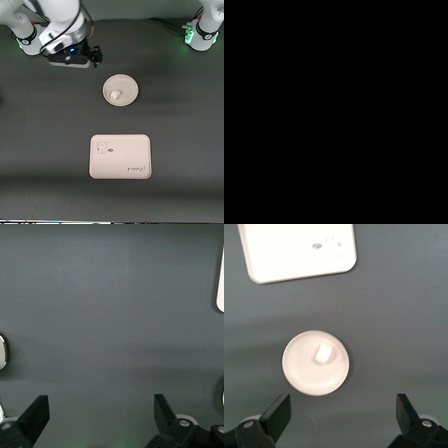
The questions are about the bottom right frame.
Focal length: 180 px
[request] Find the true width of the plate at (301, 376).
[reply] 19.7 cm
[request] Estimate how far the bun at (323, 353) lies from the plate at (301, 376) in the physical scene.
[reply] 11.9 cm
